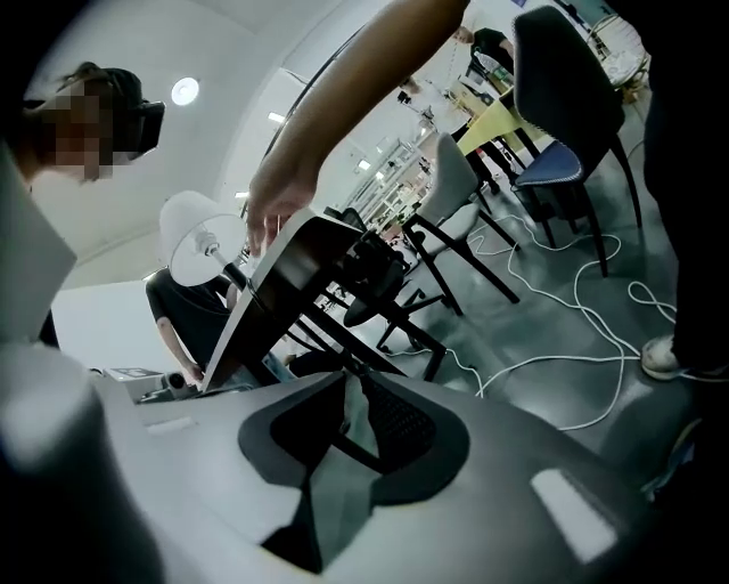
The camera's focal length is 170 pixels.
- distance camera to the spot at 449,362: 0.747 m.
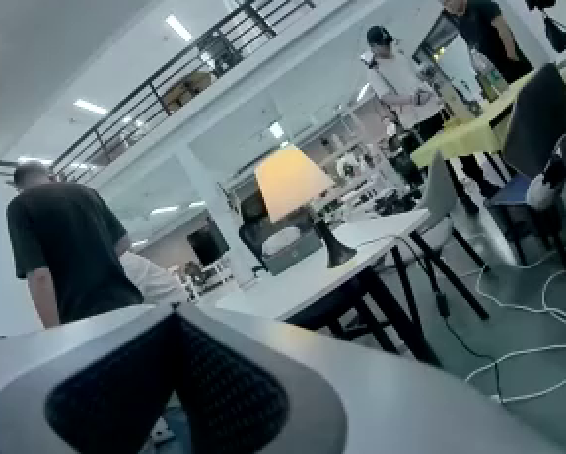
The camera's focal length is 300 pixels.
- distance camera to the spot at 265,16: 3.571 m.
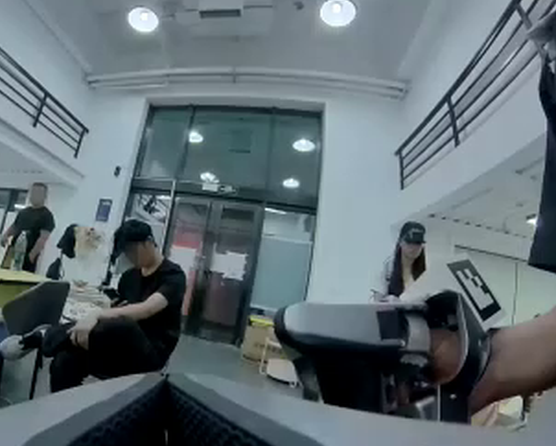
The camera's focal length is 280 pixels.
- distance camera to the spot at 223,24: 4.126 m.
